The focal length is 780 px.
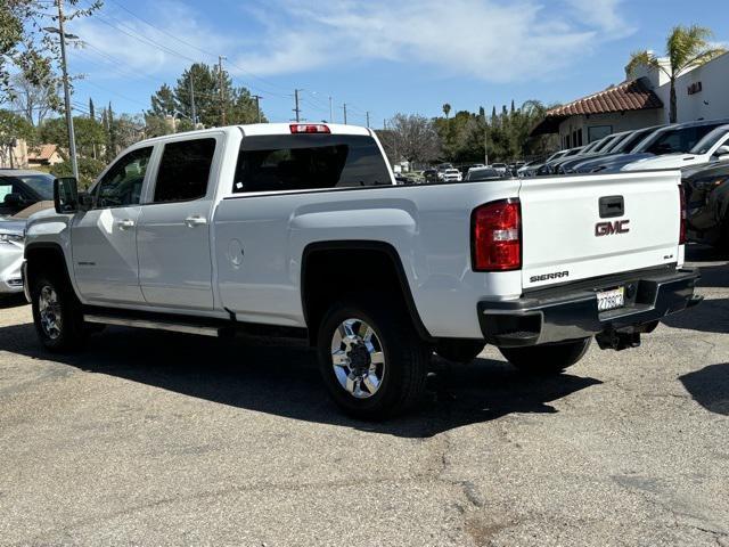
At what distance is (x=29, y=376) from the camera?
7.13 meters

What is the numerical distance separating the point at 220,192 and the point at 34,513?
2813 millimetres

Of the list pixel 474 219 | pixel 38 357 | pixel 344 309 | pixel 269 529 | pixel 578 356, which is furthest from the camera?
pixel 38 357

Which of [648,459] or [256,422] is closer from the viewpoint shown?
[648,459]

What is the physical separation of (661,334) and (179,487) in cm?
479

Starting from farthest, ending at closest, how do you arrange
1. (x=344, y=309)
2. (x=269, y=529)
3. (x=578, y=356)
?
(x=578, y=356)
(x=344, y=309)
(x=269, y=529)

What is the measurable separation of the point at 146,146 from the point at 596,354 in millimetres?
4388

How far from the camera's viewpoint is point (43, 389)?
662 cm

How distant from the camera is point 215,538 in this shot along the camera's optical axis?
361 cm

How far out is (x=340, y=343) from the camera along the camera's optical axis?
524 centimetres

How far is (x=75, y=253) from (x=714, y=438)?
579 centimetres

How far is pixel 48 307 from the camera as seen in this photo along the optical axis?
8062 mm

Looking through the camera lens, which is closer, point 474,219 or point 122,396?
point 474,219

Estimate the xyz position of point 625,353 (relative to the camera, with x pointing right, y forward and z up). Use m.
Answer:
(2.23, 6.61, -0.68)

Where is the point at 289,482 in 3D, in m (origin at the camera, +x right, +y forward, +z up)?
(-0.41, 4.23, -1.14)

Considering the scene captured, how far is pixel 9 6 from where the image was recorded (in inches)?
585

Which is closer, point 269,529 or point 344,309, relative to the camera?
point 269,529

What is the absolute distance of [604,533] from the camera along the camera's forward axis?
3.45 metres

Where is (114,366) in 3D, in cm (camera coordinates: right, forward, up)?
(-239, 740, -89)

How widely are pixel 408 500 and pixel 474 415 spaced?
1450 millimetres

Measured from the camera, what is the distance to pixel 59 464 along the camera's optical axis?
4754 mm

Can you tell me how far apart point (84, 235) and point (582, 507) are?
5.40 meters

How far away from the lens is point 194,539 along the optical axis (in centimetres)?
361
